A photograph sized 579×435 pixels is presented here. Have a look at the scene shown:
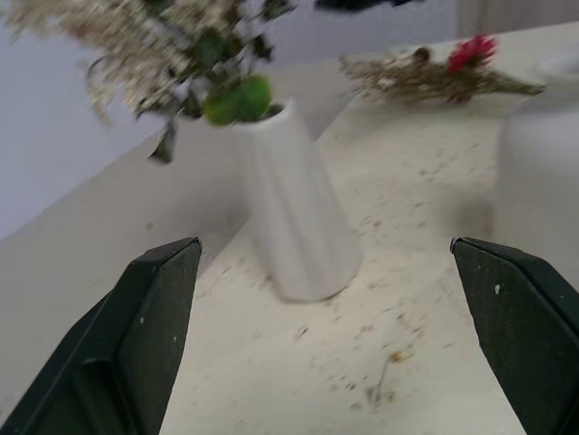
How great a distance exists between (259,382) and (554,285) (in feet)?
0.64

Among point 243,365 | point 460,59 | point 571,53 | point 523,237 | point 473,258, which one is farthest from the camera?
point 460,59

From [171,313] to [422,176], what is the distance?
1.047 ft

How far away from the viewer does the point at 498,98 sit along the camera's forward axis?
0.43m

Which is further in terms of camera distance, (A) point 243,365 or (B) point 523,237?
(A) point 243,365

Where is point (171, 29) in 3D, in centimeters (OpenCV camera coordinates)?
(-5.5, -8.9, 17.9)

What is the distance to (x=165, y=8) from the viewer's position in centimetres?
17.3

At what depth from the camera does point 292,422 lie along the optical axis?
0.677 feet

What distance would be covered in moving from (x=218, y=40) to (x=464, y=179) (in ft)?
0.80

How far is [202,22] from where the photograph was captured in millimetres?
182

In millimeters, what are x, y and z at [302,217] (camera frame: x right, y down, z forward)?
(8, 0, 236)

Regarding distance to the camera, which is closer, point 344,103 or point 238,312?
point 238,312

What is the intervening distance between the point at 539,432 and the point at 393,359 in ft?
0.51

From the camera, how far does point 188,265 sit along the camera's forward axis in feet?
0.31

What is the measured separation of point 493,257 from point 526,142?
139 mm

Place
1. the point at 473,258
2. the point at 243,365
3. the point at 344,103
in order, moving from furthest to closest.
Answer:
1. the point at 344,103
2. the point at 243,365
3. the point at 473,258

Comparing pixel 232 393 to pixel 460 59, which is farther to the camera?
pixel 460 59

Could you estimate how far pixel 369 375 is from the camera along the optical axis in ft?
0.71

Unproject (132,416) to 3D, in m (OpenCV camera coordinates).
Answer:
(-0.027, 0.034, 0.064)

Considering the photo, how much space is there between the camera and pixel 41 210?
1.864 ft

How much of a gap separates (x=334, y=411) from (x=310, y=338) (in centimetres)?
5.1

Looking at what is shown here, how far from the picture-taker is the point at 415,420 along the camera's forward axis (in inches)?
7.45

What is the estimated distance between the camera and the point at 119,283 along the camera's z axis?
73 mm
